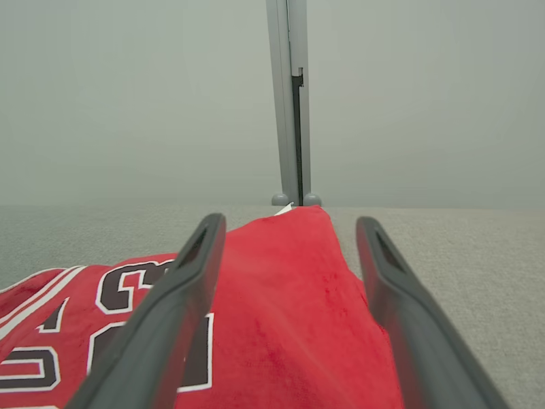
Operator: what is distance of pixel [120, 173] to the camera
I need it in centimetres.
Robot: The depth is 78.8 cm.
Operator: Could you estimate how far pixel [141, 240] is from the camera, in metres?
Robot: Close to 0.374 m.
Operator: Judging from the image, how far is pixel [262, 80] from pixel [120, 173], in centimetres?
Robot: Looks like 40.0 cm.
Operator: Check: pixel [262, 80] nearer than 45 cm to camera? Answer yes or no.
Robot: No.
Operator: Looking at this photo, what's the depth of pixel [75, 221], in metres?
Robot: I'd say 0.447 m.
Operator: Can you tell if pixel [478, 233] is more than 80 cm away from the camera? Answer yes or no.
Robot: No.
